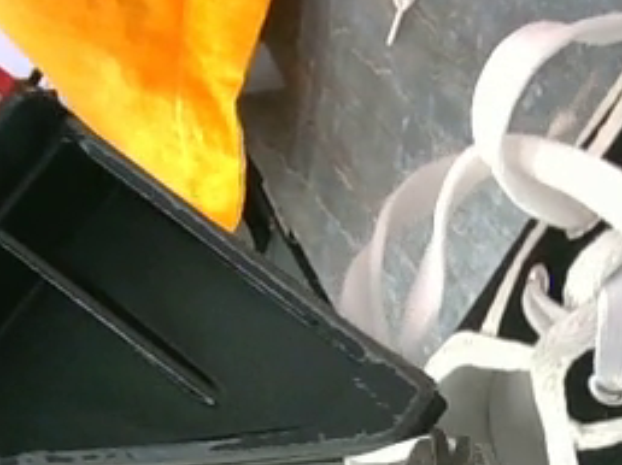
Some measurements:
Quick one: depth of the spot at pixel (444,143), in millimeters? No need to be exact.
337 millimetres
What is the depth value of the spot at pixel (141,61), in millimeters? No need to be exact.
421 millimetres
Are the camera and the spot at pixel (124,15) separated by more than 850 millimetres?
Nope
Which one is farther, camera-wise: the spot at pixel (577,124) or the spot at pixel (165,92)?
The spot at pixel (165,92)
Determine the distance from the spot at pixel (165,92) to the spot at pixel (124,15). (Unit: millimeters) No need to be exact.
34 millimetres
